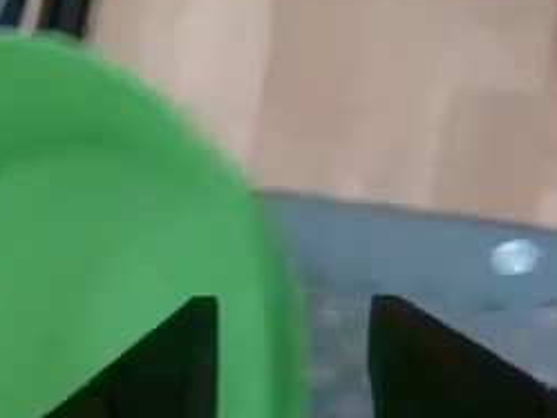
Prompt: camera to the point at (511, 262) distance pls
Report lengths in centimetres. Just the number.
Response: 19.7

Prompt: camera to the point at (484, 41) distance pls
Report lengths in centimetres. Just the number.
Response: 36.8

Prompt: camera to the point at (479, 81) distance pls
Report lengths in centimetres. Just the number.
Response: 36.4

